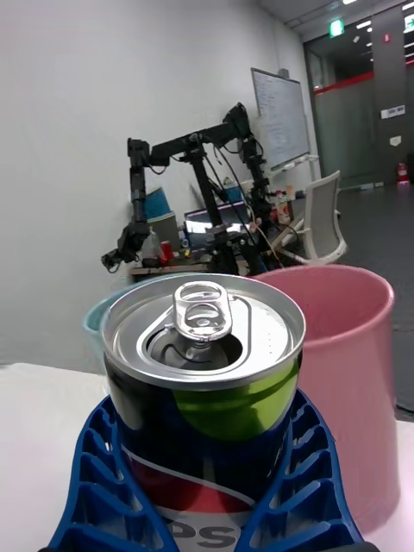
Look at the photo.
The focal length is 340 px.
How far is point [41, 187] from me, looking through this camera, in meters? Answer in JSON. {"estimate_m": 1.54}
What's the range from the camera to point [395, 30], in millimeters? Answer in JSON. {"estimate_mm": 5122}
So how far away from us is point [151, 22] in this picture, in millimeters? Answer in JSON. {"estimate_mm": 2293}
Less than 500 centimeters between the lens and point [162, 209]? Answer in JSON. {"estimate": true}
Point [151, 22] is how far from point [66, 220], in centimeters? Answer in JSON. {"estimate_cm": 164}
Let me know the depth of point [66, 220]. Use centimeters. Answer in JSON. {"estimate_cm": 165}
